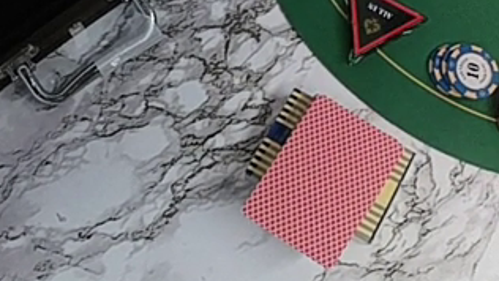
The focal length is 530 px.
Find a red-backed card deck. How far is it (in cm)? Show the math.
Pixel: (330, 169)
Opposite edges: (285, 241), (360, 118)
Apparent size = √((360 − 285)² + (241 − 118)²) = 144 px
Physical size ≈ 8.7 cm
Distance = focal length × physical size / apparent size = 530 × 8.7 / 144 = 32.0 cm
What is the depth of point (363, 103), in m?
0.36
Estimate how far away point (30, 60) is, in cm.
35.2
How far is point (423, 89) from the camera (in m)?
0.37
